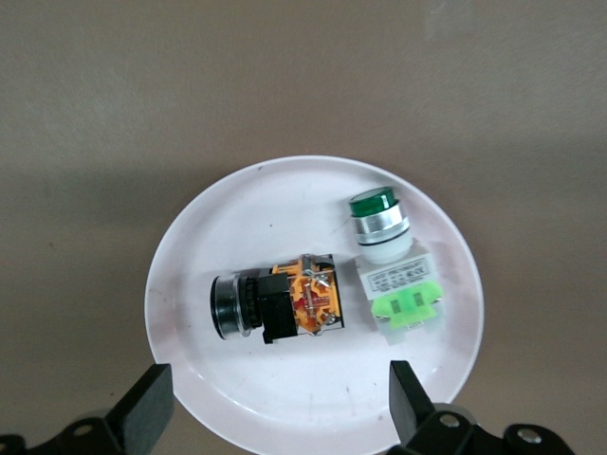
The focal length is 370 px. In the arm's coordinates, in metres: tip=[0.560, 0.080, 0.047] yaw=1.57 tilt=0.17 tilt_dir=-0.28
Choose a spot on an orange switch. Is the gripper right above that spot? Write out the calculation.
Orange switch: at (285, 303)
Spot straight below the gripper: (289, 338)
Offset right in the image ≈ -0.001 m
Offset up in the image ≈ 0.019 m
Image right, in the arm's axes = (cos(yaw), sin(yaw)) = (cos(1.57), sin(1.57)) = (0.001, 1.000)
Image up, in the arm's axes = (-sin(yaw), cos(yaw)) = (-1.000, 0.001)
Move = offset right × image right + offset up × image up = -0.001 × (0.001, 1.000) + 0.019 × (-1.000, 0.001) = (-0.019, -0.001) m
Target = tip + move = (0.560, 0.080) + (-0.019, -0.001) = (0.541, 0.079) m
Distance to move = √((-0.019)² + (-0.001)²) = 0.019 m
Lined up (within 0.02 m)? 0.019 < 0.02, so yes
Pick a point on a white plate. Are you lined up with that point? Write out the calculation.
White plate: at (237, 208)
Spot straight below the gripper: (289, 338)
Offset right in the image ≈ -0.029 m
Offset up in the image ≈ 0.064 m
Image right, in the arm's axes = (cos(yaw), sin(yaw)) = (cos(1.57), sin(1.57)) = (0.001, 1.000)
Image up, in the arm's axes = (-sin(yaw), cos(yaw)) = (-1.000, 0.001)
Move = offset right × image right + offset up × image up = -0.029 × (0.001, 1.000) + 0.064 × (-1.000, 0.001) = (-0.064, -0.029) m
Target = tip + move = (0.560, 0.080) + (-0.064, -0.029) = (0.496, 0.051) m
Distance to move = √((-0.064)² + (-0.029)²) = 0.070 m
Lined up (within 0.02 m)? 0.070 ≥ 0.02, so no
